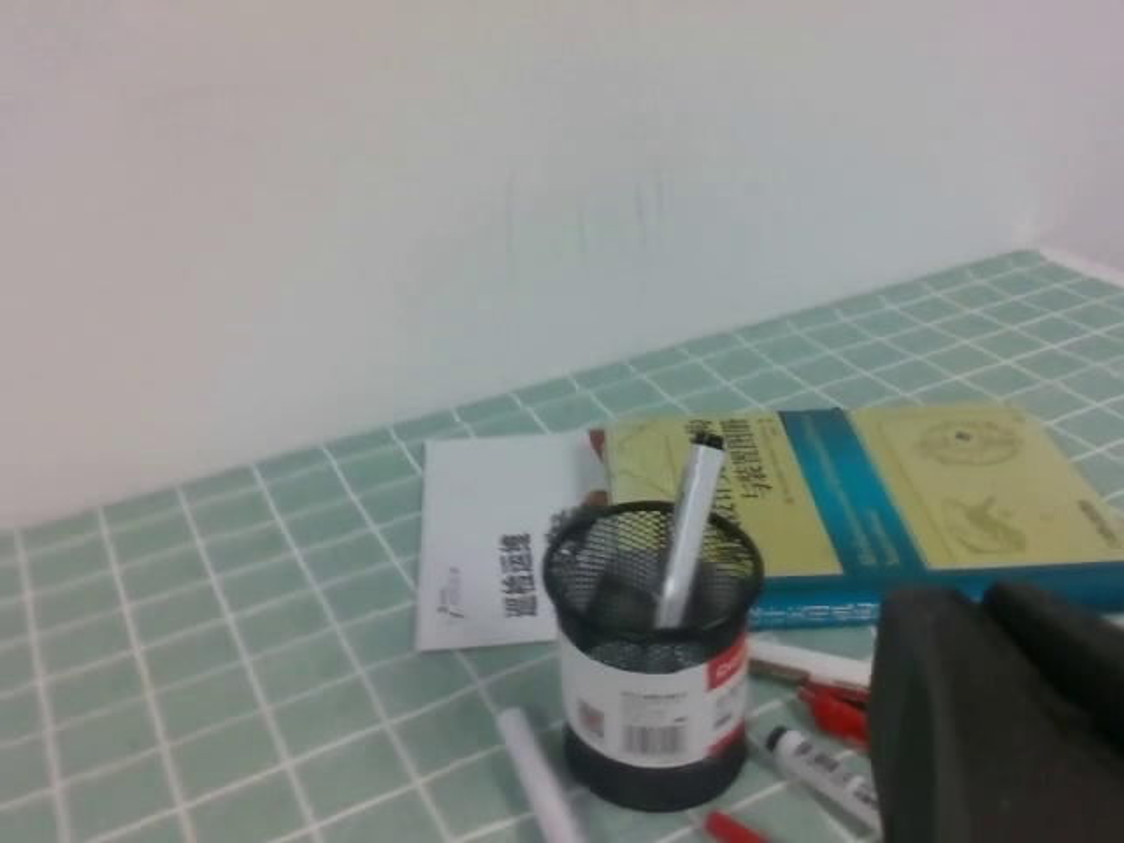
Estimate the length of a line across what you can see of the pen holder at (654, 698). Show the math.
True size: about 12.8 cm
Opposite edges: (653, 501), (653, 810)
Size in pixels = 810 - 501 = 309 px
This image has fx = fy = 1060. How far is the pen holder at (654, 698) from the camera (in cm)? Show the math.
Distance = focal length * true size / size in pixels = 1060 * 12.8 / 309 = 43.9 cm
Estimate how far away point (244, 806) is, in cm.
46.1
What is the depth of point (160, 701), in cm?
51.9
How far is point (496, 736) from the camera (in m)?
0.487
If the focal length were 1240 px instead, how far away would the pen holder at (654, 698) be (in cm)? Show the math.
Distance = focal length * true size / size in pixels = 1240 * 12.8 / 309 = 51.4 cm
